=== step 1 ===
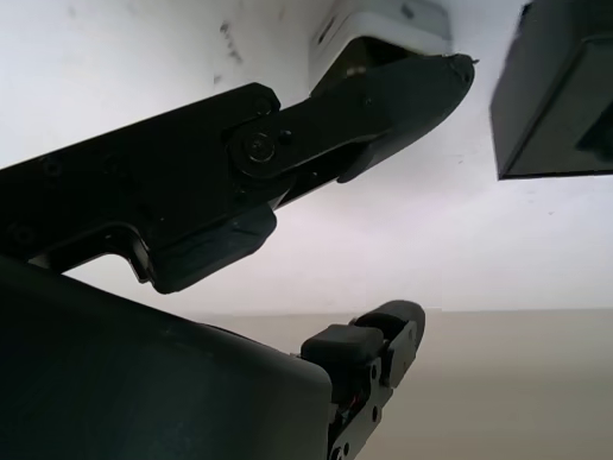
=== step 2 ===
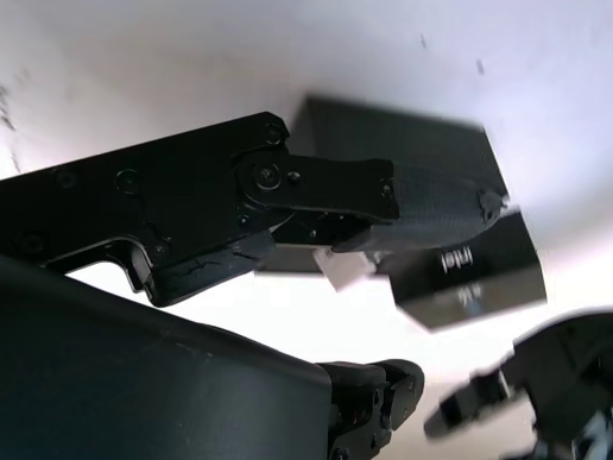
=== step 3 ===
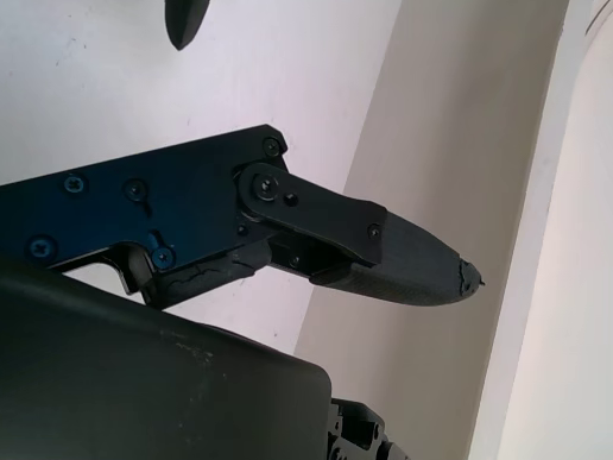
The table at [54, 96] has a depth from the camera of 0.237 m.
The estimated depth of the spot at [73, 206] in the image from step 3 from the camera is 0.070 m.
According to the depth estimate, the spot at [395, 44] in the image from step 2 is 0.168 m from the camera.
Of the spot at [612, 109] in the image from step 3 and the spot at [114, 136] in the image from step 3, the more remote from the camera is the spot at [612, 109] in the image from step 3.
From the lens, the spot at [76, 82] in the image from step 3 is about 0.248 m away.
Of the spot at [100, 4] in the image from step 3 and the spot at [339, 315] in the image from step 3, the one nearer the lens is the spot at [100, 4] in the image from step 3.
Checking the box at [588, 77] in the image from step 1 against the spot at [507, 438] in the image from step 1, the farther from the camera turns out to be the spot at [507, 438] in the image from step 1.
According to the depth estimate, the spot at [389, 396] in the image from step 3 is 0.736 m from the camera.
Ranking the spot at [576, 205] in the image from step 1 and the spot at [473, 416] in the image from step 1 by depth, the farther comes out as the spot at [473, 416] in the image from step 1.
